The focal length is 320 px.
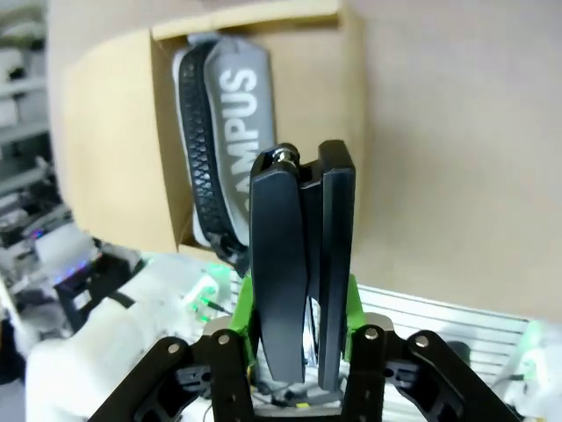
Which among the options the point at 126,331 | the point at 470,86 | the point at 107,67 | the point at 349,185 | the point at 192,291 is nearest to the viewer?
the point at 349,185

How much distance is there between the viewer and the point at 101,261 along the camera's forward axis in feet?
6.63

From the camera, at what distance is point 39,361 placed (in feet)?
1.17

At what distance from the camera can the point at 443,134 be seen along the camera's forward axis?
0.891 ft

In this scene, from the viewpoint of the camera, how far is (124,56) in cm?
26.7

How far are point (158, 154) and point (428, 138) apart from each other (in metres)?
0.26

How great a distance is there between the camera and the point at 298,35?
283 mm

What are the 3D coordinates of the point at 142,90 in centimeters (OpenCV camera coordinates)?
(-13.4, -12.4, 27.4)

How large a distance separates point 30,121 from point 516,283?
245.1 cm

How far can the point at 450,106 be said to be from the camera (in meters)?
0.26

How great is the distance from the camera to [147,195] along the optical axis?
0.32m

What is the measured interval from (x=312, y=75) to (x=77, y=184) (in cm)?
33.0

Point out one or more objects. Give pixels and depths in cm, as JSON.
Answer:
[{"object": "black stapler", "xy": [303, 265], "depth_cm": 10.8}]

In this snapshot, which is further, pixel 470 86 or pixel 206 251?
pixel 206 251

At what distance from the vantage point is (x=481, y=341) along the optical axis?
0.48 m

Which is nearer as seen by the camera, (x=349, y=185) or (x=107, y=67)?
(x=349, y=185)

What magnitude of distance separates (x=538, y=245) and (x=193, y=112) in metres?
0.37

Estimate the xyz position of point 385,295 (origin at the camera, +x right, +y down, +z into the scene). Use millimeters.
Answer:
(179, 133, 519)
